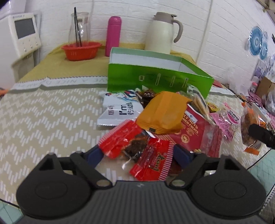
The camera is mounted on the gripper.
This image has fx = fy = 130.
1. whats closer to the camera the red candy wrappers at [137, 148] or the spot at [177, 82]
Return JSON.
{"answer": "red candy wrappers at [137, 148]"}
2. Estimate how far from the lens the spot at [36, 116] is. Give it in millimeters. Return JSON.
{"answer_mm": 184}
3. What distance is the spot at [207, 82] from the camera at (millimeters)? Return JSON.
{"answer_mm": 312}
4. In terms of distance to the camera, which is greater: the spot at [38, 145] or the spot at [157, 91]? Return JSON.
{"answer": "spot at [157, 91]"}
